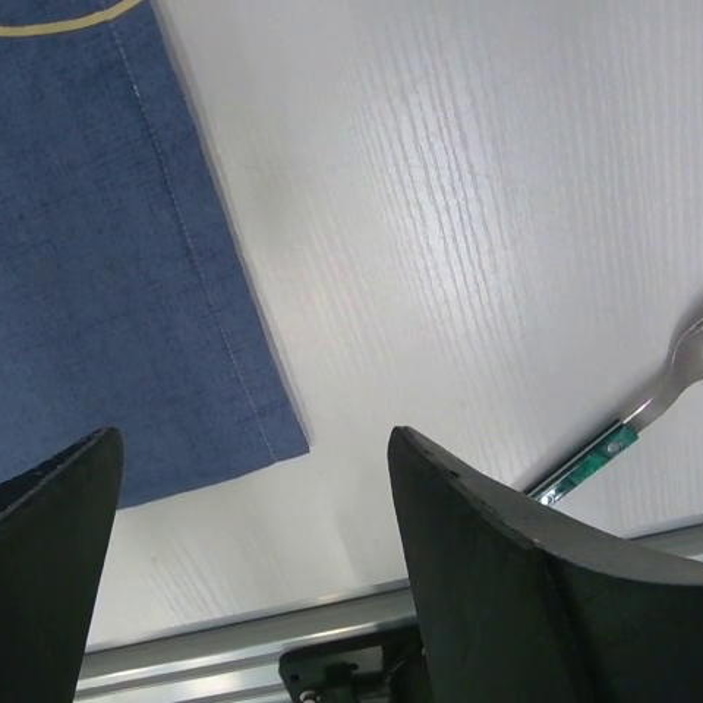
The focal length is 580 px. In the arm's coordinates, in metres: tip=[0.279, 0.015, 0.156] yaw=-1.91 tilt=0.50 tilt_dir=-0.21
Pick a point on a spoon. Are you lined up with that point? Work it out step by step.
Spoon: at (642, 410)
Spot straight below the gripper: (277, 290)
Gap right in the image ≈ 0.188 m
Gap up in the image ≈ -0.058 m
Image right, in the arm's axes = (cos(yaw), sin(yaw)) = (cos(-1.91), sin(-1.91)) = (-0.333, -0.943)
Image up, in the arm's axes = (-sin(yaw), cos(yaw)) = (0.943, -0.333)
Move = gap right × image right + gap up × image up = 0.188 × (-0.333, -0.943) + (-0.058) × (0.943, -0.333) = (-0.117, -0.158) m
Goal = tip + move = (0.279, 0.015) + (-0.117, -0.158) = (0.162, -0.143) m
Length of the move = √((-0.117)² + (-0.158)²) = 0.197 m
Lined up (within 0.02 m)? 0.197 ≥ 0.02, so no
